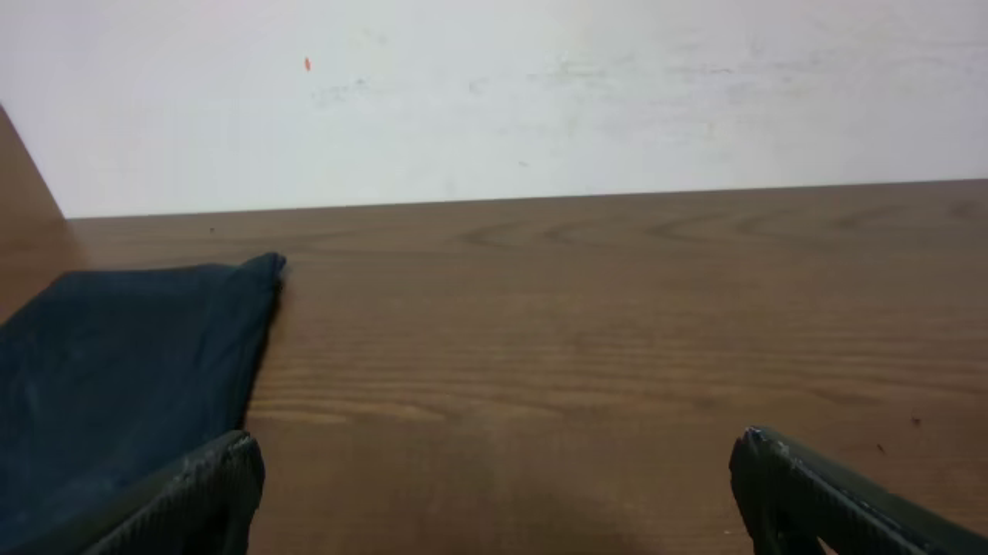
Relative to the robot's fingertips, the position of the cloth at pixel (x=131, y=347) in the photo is higher.
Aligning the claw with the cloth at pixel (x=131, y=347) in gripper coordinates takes 0.274 meters left and 0.138 meters down.
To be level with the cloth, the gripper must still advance 0.239 meters.
